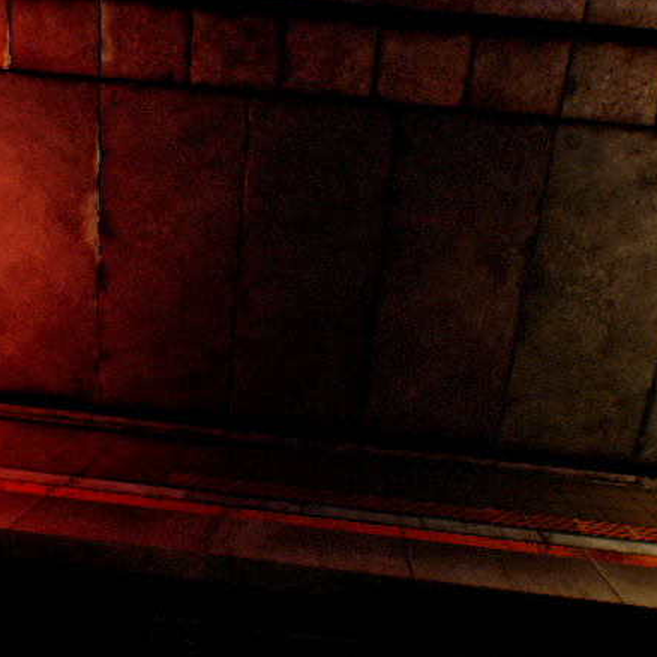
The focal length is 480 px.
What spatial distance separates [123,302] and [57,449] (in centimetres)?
219

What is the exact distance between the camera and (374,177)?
257 inches

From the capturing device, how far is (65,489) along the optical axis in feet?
17.7

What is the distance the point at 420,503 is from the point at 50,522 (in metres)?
4.15

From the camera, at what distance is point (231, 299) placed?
685 cm

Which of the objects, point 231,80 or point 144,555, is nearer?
point 144,555

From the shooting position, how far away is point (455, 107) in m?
6.31

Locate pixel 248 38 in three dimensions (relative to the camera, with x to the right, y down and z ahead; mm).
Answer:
(-1046, -3736, 6158)

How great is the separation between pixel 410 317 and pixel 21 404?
5.99m

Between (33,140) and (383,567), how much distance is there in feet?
22.9

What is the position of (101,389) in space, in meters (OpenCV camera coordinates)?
(-3.47, 0.93, 7.16)

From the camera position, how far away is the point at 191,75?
6.26m

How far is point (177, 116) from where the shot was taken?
6.39 metres

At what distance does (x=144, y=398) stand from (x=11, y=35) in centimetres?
522

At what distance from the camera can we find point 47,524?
4762 millimetres

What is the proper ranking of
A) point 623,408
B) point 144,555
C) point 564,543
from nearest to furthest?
1. point 144,555
2. point 564,543
3. point 623,408

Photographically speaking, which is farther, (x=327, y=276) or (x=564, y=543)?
(x=327, y=276)

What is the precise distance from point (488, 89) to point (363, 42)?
1.70 metres

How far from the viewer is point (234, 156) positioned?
21.3ft

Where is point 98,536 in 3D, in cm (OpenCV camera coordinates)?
(-230, 207, 468)

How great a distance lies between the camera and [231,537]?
4.91 meters

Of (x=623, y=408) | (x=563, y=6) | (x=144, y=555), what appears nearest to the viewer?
(x=144, y=555)
